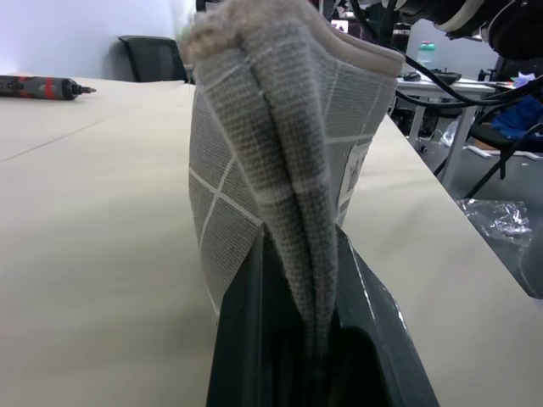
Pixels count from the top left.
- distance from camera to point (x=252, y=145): 61 mm.
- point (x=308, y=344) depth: 61 mm.
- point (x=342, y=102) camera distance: 107 mm.
